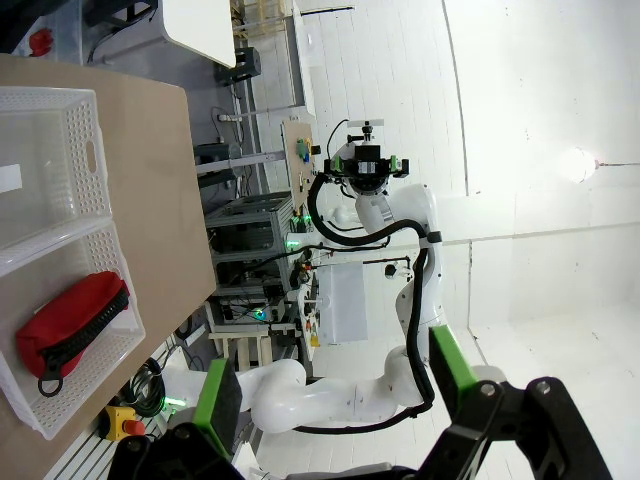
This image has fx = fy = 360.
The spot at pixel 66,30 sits 1.17 m from the camera.
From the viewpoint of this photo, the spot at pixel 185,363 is 1.00 m away.
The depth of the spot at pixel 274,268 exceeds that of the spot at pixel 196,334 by 0.39 m.
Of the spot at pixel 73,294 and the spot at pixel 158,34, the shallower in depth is the spot at pixel 73,294.
